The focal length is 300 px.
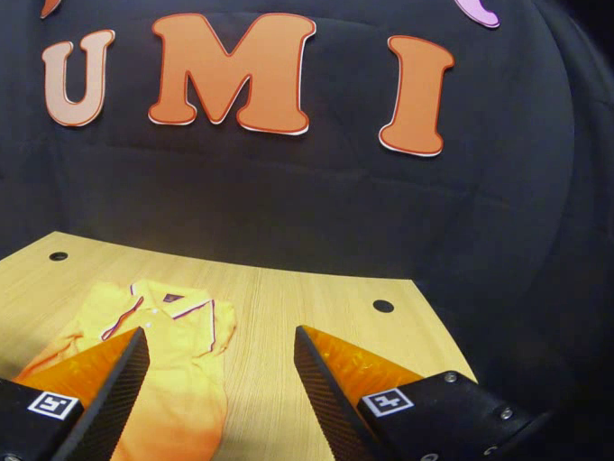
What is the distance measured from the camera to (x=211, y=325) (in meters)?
0.484

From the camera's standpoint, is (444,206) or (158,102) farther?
(444,206)

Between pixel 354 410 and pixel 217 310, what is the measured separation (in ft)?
1.618

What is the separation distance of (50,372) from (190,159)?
633mm

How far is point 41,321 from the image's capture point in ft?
1.110

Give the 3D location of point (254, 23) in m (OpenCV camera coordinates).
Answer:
(-0.071, -0.515, 0.482)

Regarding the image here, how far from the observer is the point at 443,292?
32.91 inches

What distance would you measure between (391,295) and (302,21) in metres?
0.764

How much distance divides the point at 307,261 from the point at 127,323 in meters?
0.476

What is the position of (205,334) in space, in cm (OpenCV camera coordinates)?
(-16.8, 21.3, 46.4)

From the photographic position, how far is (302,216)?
706 mm

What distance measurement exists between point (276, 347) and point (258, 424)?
0.182 metres

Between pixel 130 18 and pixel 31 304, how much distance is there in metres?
0.818

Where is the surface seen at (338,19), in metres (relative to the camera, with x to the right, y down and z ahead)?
(0.123, -0.524, 0.494)

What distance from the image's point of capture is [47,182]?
61.6cm

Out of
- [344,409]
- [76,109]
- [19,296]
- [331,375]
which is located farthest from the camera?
[76,109]

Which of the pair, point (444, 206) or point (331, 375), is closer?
point (331, 375)

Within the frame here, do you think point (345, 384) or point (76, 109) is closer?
point (345, 384)

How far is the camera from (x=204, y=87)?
540mm

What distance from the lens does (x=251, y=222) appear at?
707 millimetres

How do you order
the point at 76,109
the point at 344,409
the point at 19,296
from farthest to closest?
the point at 76,109 > the point at 19,296 > the point at 344,409

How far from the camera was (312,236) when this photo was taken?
0.733 metres

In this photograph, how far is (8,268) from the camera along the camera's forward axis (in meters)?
0.430
